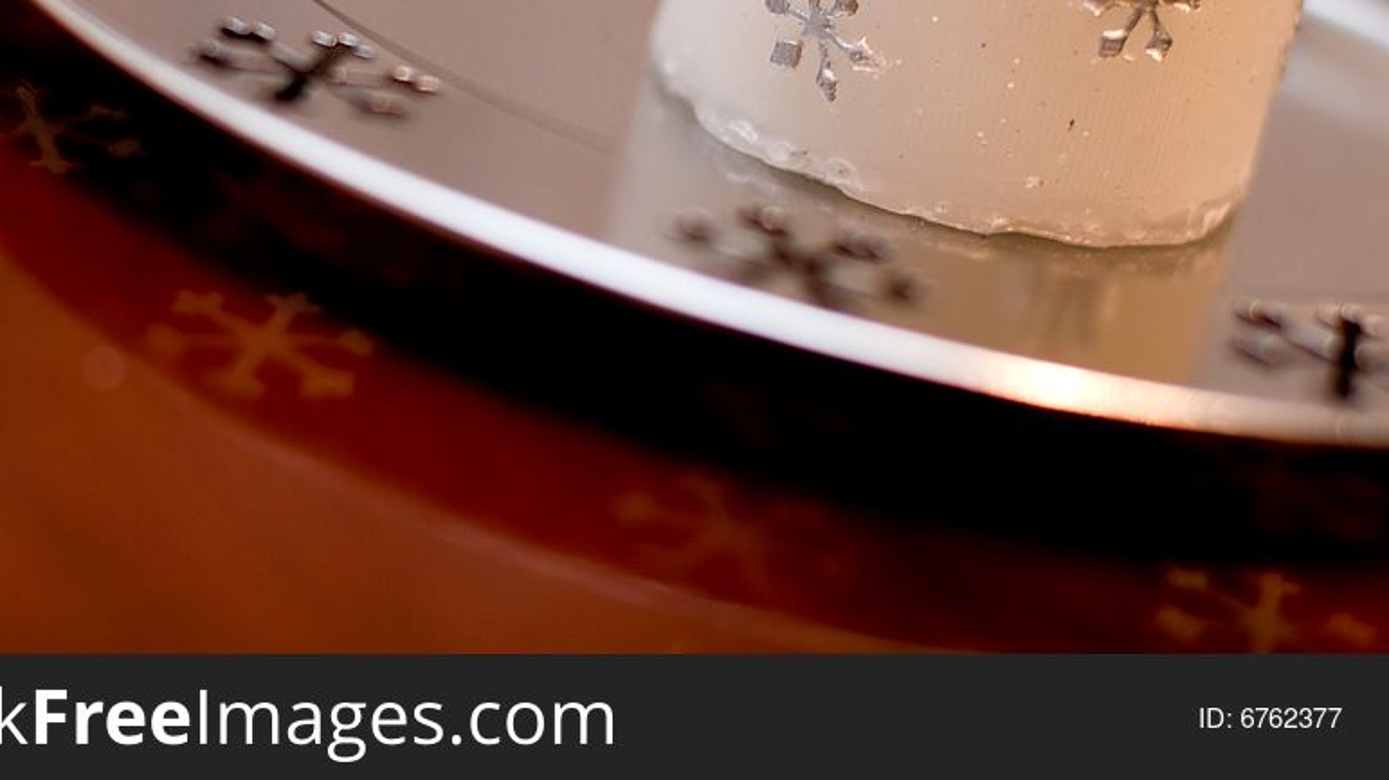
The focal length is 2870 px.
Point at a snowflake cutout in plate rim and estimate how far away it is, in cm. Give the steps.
Location: (798, 258)
Endpoints: (674, 224), (925, 290)
Span in pixels = sqrt((925 - 674)**2 + (290 - 224)**2) = 260 px
Physical span ~ 2.9 cm
Depth = focal length * physical span / span in pixels = 2870 * 2.9 / 260 = 32.0 cm
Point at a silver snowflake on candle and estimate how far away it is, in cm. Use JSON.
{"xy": [818, 26], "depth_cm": 34.3}
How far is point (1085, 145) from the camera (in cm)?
34.1
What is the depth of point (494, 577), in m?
0.296
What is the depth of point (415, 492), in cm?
30.4
